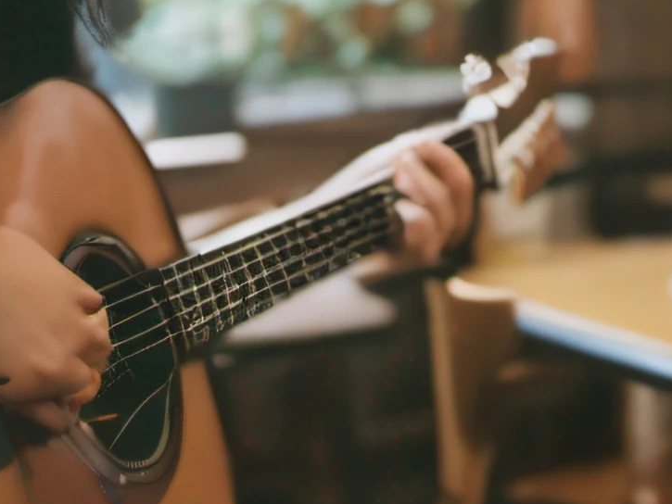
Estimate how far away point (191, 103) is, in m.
1.421
